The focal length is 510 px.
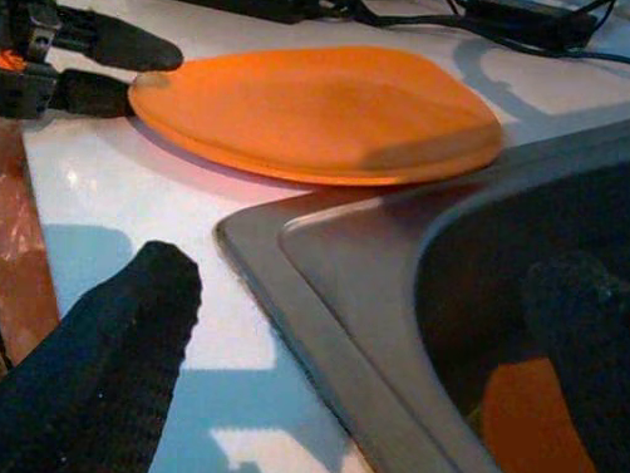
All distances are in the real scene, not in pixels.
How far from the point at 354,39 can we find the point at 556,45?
21.2 cm

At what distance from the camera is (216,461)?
0.151m

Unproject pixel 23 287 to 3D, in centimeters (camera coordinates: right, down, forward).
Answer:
(-27.2, 4.8, 47.7)

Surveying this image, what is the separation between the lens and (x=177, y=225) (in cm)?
24.5

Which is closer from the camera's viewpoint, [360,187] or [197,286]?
[197,286]

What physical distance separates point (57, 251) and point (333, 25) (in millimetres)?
433

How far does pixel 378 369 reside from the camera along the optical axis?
6.76 inches

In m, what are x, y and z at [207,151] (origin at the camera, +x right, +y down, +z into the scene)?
(-0.058, -0.046, 0.272)

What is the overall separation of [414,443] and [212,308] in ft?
0.307

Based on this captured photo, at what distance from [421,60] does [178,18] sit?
1.011ft

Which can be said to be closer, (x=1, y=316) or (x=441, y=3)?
(x=1, y=316)

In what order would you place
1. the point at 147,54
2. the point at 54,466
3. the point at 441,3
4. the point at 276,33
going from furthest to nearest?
the point at 441,3, the point at 276,33, the point at 147,54, the point at 54,466

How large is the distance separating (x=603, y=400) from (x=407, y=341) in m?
0.109

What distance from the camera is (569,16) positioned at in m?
0.490

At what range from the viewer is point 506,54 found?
49.7cm

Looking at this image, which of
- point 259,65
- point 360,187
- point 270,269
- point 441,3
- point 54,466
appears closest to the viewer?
point 54,466

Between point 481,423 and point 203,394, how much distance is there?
191 mm

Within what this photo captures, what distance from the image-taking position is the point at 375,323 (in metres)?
0.191

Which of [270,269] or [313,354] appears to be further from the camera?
[270,269]

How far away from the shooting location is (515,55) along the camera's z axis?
49.5 centimetres

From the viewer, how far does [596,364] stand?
77 millimetres

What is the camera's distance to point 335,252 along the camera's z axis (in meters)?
0.224

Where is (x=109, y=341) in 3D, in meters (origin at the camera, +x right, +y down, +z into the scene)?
(-0.028, 0.014, 0.069)
